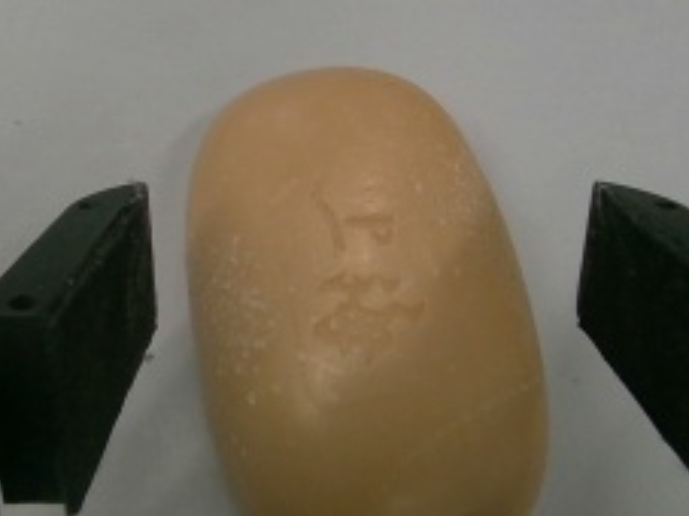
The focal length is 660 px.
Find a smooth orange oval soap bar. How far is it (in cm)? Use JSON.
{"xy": [371, 362], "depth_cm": 10.3}
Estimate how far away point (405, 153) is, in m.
0.120
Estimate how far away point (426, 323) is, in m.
0.106
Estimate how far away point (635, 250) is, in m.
0.085
